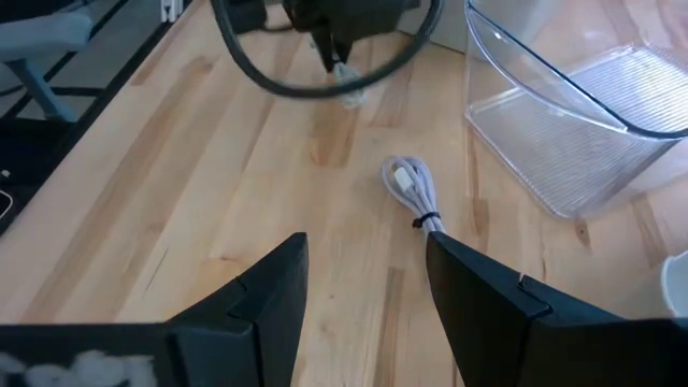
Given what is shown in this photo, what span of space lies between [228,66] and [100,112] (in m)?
0.14

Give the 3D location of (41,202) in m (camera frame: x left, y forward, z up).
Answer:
(0.263, 0.303, -0.010)

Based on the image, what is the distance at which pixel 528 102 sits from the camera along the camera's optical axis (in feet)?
0.98

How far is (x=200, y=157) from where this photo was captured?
1.033ft

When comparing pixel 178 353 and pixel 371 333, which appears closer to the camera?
pixel 178 353

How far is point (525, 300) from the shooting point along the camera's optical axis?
0.06 meters

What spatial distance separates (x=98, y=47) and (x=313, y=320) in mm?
2462

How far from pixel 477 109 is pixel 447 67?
67 millimetres

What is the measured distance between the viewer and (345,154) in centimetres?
29.9

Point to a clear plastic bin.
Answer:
(570,118)

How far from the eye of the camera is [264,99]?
1.154 feet

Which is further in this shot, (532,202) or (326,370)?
(532,202)

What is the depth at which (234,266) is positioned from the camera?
0.25 m

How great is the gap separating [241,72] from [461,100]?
0.23 meters

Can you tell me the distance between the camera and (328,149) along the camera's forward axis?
304mm

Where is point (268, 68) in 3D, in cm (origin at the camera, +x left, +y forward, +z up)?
(8.0, 38.1, 13.5)

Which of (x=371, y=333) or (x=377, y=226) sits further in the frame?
(x=377, y=226)

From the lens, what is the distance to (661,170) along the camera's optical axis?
25.6 centimetres
